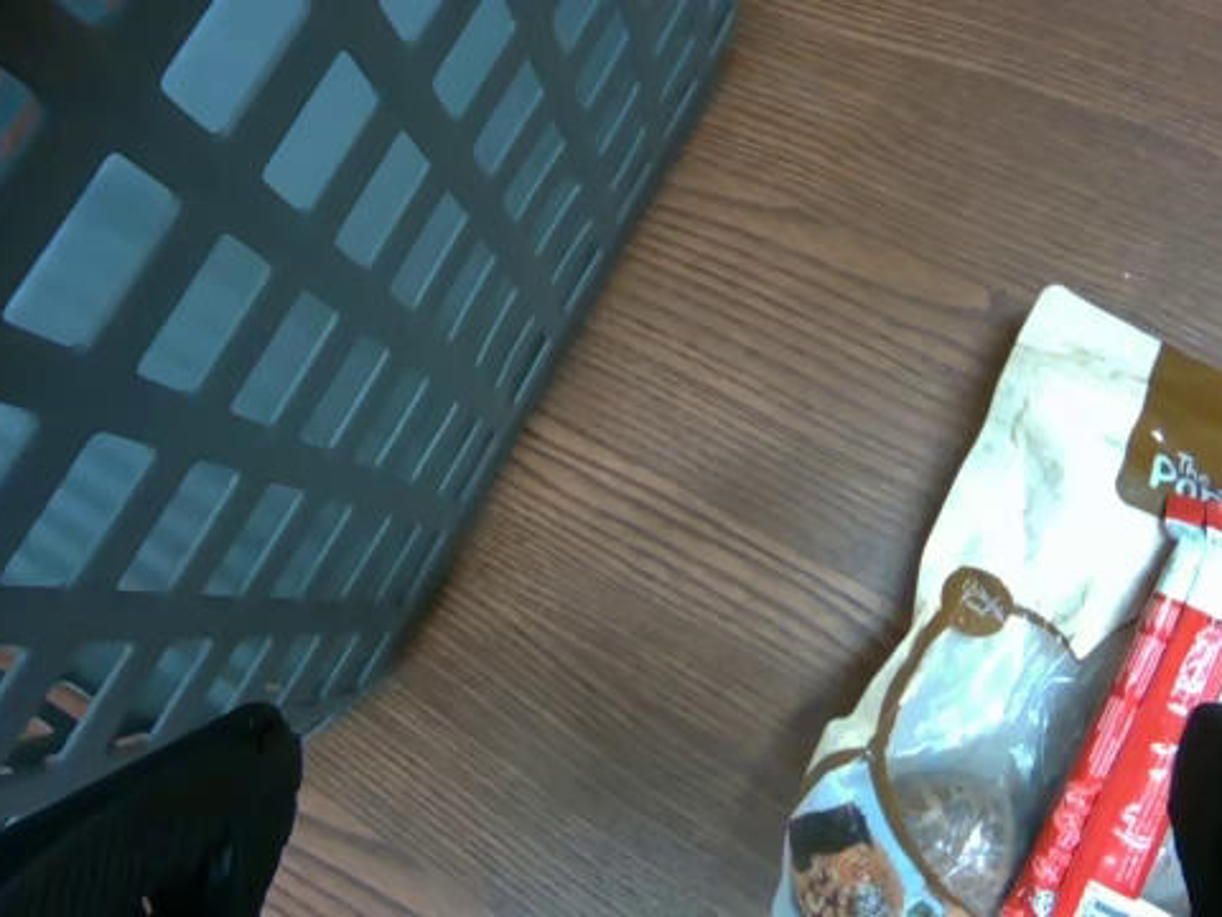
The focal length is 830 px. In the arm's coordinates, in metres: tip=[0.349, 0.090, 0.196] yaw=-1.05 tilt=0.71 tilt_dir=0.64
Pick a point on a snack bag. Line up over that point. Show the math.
Snack bag: at (1129, 429)
Going straight down, the gripper lands at: (773, 701)
Gap right in the picture ≈ 0.122 m
Gap up in the picture ≈ 0.090 m
Picture right, in the arm's axes = (cos(yaw), sin(yaw)) = (cos(-1.05), sin(-1.05)) = (0.498, -0.867)
Picture up, in the arm's axes = (-sin(yaw), cos(yaw)) = (0.867, 0.498)
Move = gap right * picture right + gap up * picture up = 0.122 * (0.498, -0.867) + 0.090 * (0.867, 0.498) = (0.139, -0.061) m
New position = tip + move = (0.349, 0.090) + (0.139, -0.061) = (0.488, 0.029) m
Distance to move = sqrt(0.139^2 + (-0.061)^2) = 0.152 m
Lined up before moving (within 0.02 m)? 0.152 >= 0.02, so no
